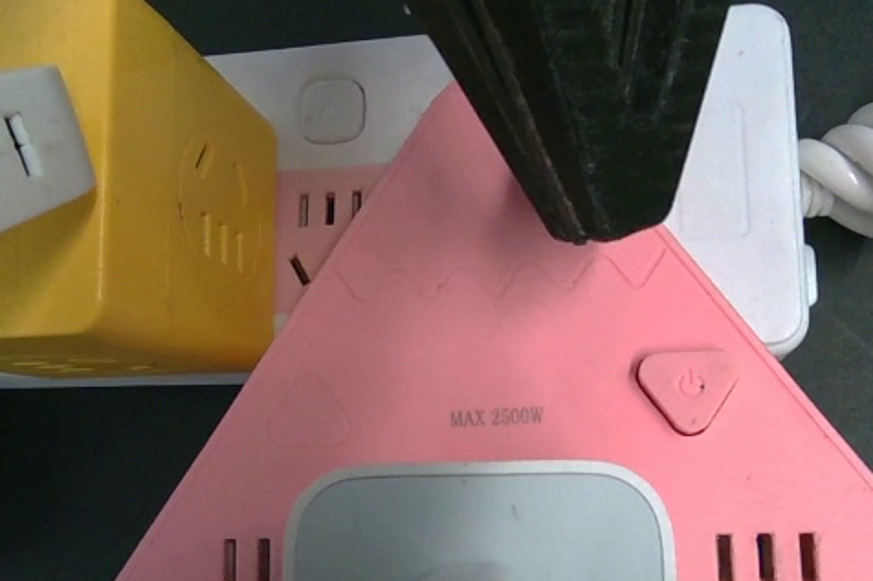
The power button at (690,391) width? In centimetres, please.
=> 1.4 cm.
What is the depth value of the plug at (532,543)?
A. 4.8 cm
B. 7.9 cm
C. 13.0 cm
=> B.
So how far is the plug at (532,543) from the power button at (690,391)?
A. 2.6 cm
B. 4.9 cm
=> B.
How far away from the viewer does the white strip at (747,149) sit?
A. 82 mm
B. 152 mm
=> B.
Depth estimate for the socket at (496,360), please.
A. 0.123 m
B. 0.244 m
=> A.
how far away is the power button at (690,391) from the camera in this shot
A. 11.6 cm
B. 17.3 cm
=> A.
